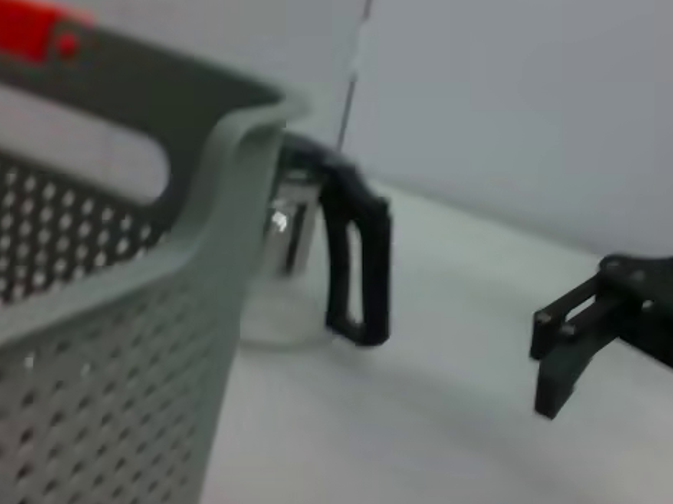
In camera coordinates, point (445, 35) has a depth of 86.7 centimetres.
From the viewpoint of this photo, point (505, 183) is 89.8 centimetres away.
Comparing point (504, 45) and point (194, 98), the smaller distance from the camera belongs to point (194, 98).
Point (248, 280) and point (118, 323) sit about 7.5 centimetres from each other.
